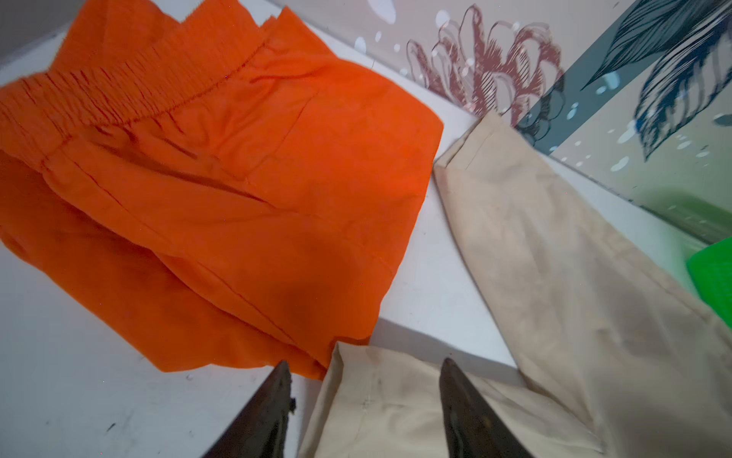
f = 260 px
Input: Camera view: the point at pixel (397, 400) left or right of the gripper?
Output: Right
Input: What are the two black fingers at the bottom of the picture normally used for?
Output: Gripping and picking things up
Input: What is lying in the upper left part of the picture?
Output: A bright orange garment
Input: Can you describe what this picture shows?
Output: A black two-fingered gripper is over a pale surface with orange and beige clothing or fabric on it, next to a backdrop decorated with leaf and flower designs.
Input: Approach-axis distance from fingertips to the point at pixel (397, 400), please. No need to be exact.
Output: Around 33 millimeters
